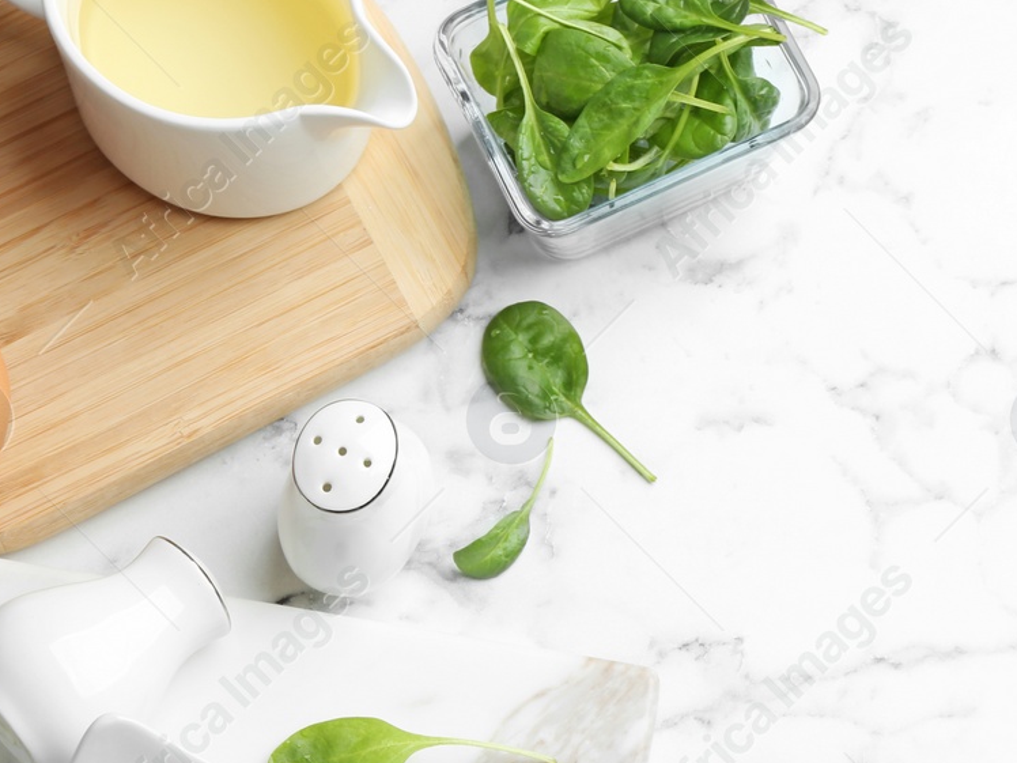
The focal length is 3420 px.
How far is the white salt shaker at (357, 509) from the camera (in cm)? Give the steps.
Opposite edges: (353, 398), (353, 596)
Actual size: about 5.7 cm
Size in the image = 596 - 398 = 198 px
Depth = focal length * actual size / size in the image = 3420 * 5.7 / 198 = 98.5 cm
